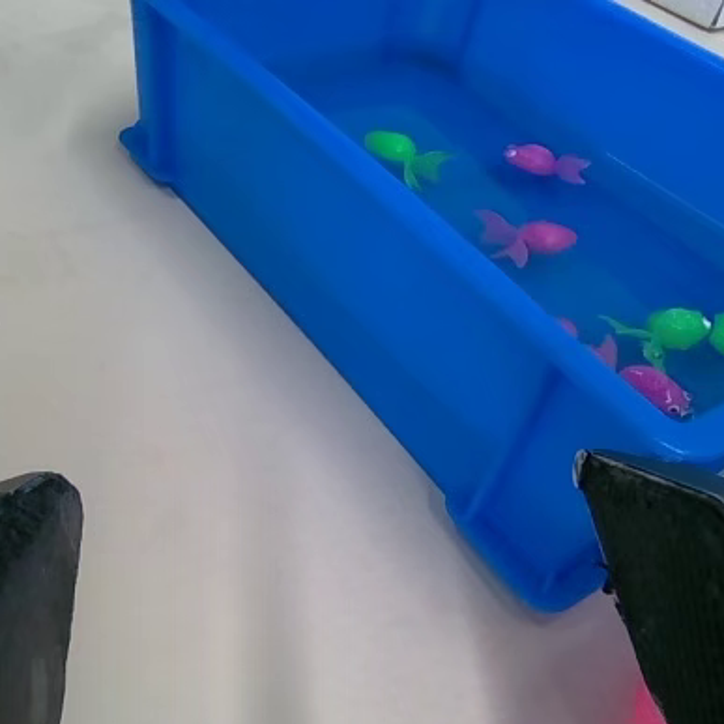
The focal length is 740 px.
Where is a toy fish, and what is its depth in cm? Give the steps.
Location: (395, 148)
Edges: (365, 144), (439, 174)
Size in the image = √((439 - 365)² + (174 - 144)²) = 80 px
Actual size ≈ 3.8 cm
Distance = focal length · actual size / size in the image = 740 · 3.8 / 80 = 35.1 cm
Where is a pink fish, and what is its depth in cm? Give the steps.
Location: (532, 158)
Edges: (506, 150), (581, 173)
Size in the image = √((581 - 506)² + (173 - 150)²) = 78 px
Actual size ≈ 3.6 cm
Distance = focal length · actual size / size in the image = 740 · 3.6 / 78 = 34.2 cm
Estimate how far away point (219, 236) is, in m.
0.31
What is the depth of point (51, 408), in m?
0.25
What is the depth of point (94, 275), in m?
0.29
